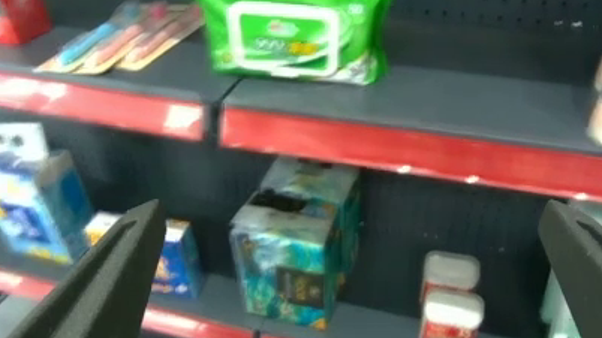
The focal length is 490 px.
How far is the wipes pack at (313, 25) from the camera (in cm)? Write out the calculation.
Actual size ≈ 18.5 cm
Edge pixels: (205, 21), (380, 29)
Size in pixels = √((380 - 205)² + (29 - 21)²) = 175 px
Depth = focal length · actual size / size in pixels = 490 · 18.5 / 175 = 51.8 cm
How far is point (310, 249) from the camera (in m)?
0.661
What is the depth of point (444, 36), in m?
0.639
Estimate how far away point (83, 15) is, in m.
0.688
